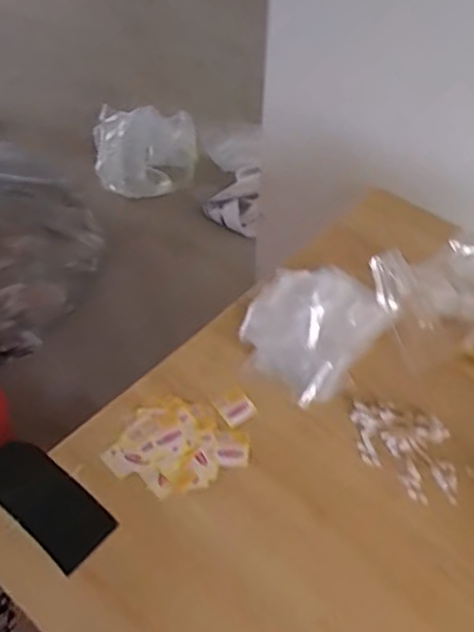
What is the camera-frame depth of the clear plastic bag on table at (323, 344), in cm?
81.5
